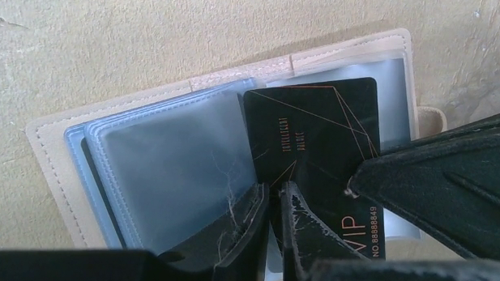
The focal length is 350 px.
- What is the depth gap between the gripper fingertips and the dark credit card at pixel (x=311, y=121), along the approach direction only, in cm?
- Approx. 2.0 cm.
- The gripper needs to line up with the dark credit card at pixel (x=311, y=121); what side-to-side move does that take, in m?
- Best guess: 0.016 m right.
